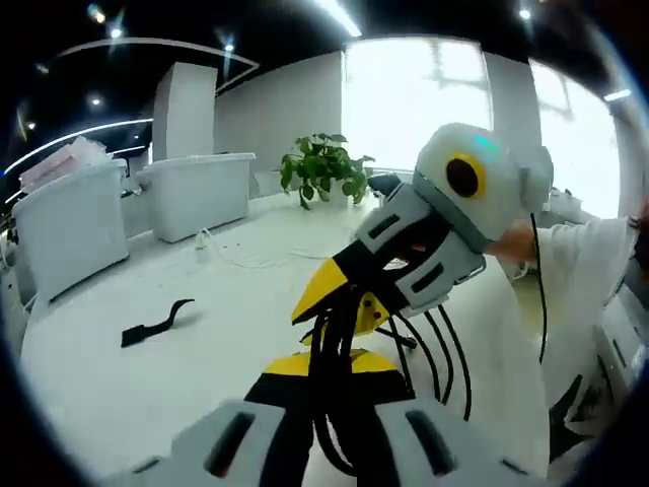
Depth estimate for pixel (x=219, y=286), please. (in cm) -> 31cm
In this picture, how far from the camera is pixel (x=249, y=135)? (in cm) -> 291cm
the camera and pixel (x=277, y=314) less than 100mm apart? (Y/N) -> N
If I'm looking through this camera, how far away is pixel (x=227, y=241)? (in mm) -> 505mm
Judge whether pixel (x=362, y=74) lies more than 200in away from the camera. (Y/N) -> N
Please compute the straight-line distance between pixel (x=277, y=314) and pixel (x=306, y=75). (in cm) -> 316cm
